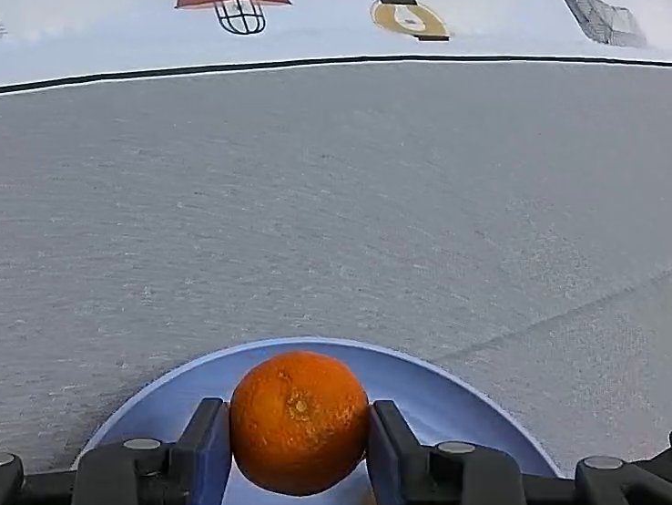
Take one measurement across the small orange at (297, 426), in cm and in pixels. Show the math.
True size ≈ 3.2 cm
Edge pixels: (296, 495), (300, 351)
Size in the image = √((300 − 296)² + (495 − 351)²) = 144 px
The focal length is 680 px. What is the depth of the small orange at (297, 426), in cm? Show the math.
Depth = focal length × true size ÷ size in the image = 680 × 3.2 ÷ 144 = 15.1 cm
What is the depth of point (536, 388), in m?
0.300
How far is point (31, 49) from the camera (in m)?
0.350
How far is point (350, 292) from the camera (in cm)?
30.8
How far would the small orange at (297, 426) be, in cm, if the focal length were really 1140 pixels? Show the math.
Depth = focal length × true size ÷ size in the image = 1140 × 3.2 ÷ 144 = 25.3 cm
